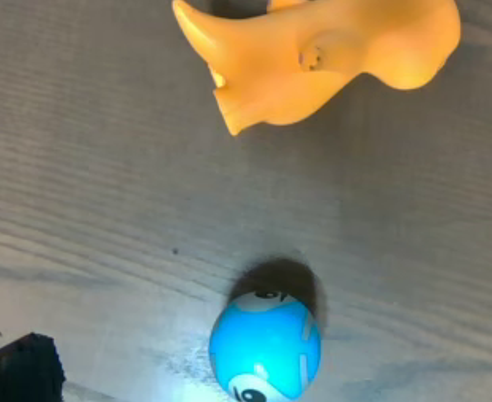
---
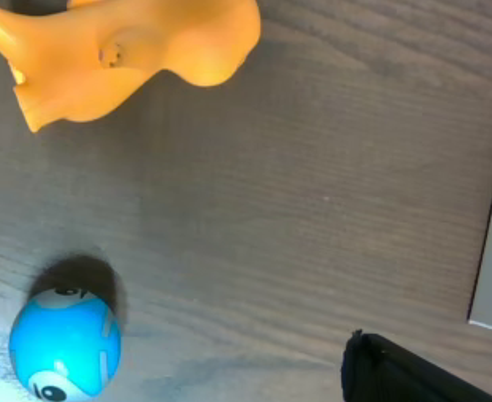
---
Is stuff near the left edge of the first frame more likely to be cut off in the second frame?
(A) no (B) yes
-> B
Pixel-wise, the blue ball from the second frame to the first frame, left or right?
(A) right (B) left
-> A
